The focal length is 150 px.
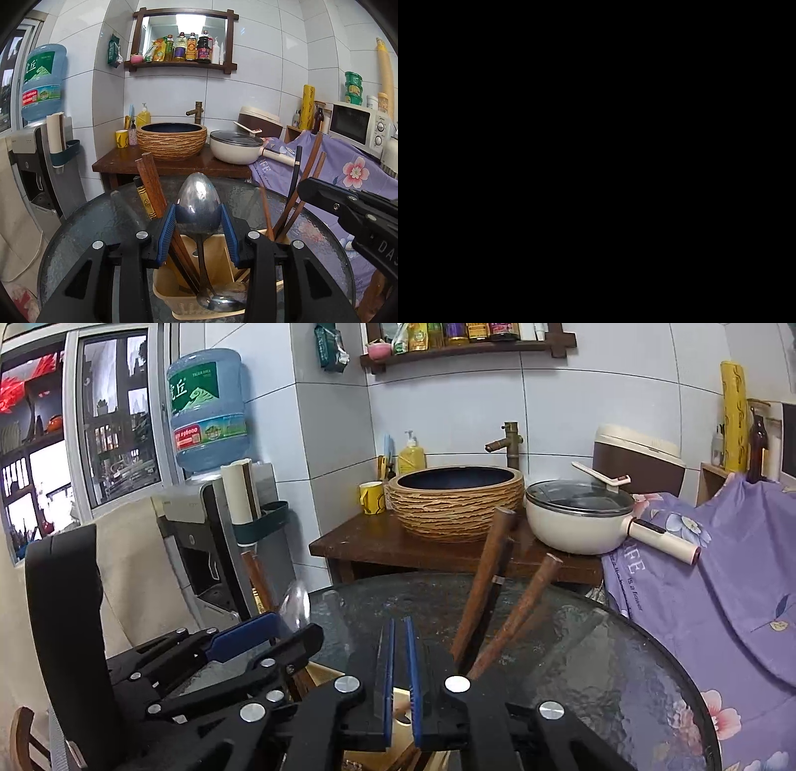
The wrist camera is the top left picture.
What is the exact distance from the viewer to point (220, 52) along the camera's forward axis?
80.7 cm

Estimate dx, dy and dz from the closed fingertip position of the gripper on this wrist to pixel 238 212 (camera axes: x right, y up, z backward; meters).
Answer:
(0.116, -0.097, -0.288)

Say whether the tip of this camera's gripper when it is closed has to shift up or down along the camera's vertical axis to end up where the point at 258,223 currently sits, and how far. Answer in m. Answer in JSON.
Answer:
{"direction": "down", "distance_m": 0.119}

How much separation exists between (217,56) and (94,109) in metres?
0.80

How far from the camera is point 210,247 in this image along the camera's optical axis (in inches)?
6.02

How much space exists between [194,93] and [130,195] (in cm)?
80.6

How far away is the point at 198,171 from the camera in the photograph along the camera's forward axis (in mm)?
674

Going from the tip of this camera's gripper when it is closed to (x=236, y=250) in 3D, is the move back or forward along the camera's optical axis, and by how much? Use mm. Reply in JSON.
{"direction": "back", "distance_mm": 61}

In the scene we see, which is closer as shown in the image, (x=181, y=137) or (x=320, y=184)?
(x=320, y=184)

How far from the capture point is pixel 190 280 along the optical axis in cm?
12.9

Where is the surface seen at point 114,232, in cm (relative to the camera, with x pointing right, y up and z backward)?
(-20.4, -15.7, -30.4)

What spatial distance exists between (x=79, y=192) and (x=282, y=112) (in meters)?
1.55

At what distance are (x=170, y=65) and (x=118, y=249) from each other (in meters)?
1.06

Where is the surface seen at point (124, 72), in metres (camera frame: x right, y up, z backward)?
(-0.525, 0.670, -0.827)

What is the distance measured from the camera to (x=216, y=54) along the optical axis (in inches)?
30.75

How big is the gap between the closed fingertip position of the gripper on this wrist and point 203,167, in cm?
55.4

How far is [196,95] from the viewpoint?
965 millimetres

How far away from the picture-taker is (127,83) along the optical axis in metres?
0.88

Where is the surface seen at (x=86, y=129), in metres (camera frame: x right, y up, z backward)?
(-0.580, 0.195, -0.615)

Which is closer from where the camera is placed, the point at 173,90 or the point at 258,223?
the point at 258,223

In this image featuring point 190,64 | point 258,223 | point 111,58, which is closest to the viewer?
point 258,223

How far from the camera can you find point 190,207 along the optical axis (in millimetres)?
114

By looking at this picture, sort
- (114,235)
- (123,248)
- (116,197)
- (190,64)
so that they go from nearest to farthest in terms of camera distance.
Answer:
(123,248)
(114,235)
(116,197)
(190,64)

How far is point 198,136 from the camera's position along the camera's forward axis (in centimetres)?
71.1

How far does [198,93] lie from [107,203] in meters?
0.88

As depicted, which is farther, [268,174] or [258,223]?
[268,174]
